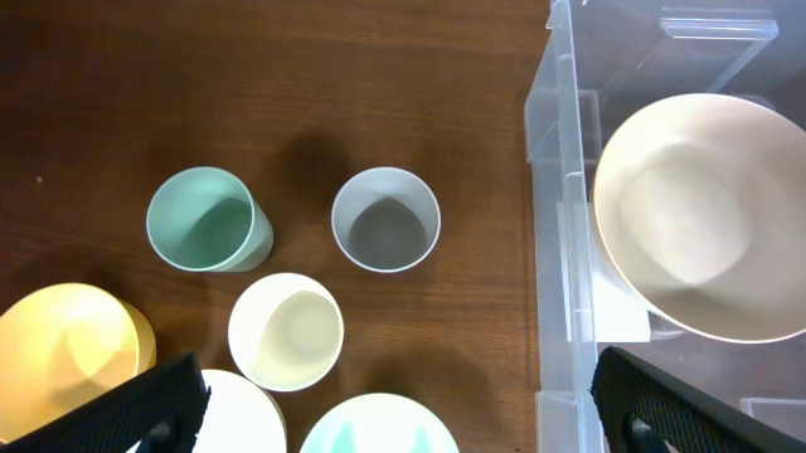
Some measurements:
Switching this landscape shot to portrait by rotating it 90 degrees to the left, is the pale yellow cup located at (77, 335) below or above the green cup located at (208, 227)?
below
To stack the pale yellow cup located at (77, 335) on top of the green cup located at (208, 227), which way across the picture must the pale yellow cup located at (77, 335) be moved, right or left?
right
